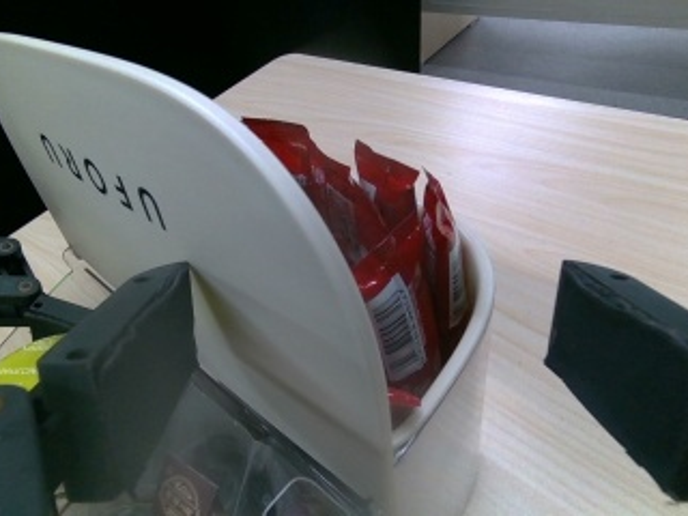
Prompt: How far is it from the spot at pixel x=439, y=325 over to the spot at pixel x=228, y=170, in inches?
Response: 3.4 inches.

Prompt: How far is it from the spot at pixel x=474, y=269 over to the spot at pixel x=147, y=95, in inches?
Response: 3.6 inches.

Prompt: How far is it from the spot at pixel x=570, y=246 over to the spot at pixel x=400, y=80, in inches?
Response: 11.0 inches.

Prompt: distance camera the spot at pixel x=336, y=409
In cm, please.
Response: 9.4 centimeters.

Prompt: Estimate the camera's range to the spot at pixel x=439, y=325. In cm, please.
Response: 13.8 centimeters.

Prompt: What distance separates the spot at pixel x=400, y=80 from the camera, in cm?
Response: 49.6 centimeters.

